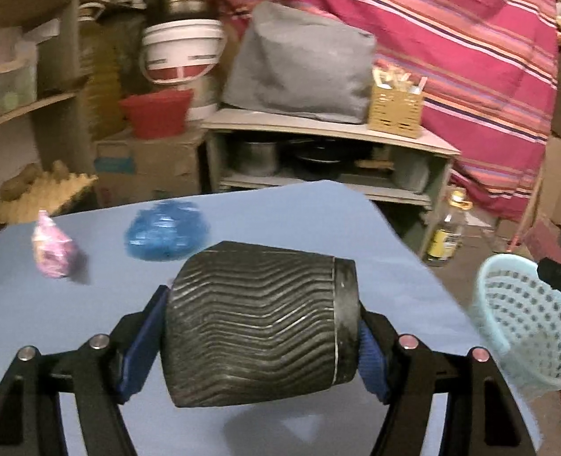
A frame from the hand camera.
- Is the camera closer to the pink striped cloth at pixel <452, 33> than to the surface at <179, 241>? Write 1 for yes and 0 for no.
- 0
- What's the camera depth reading for the worktop at pixel <30, 322>?
- around 8.1 in
- what depth is the ribbed black cup at pixel <258, 324> at
- around 3.6 in
- Which object, the surface at <373, 378> or the surface at <382, 123>, has more distance to the camera?
- the surface at <382, 123>
- Give me the depth of the surface at <191, 358>.
- around 3.4 in
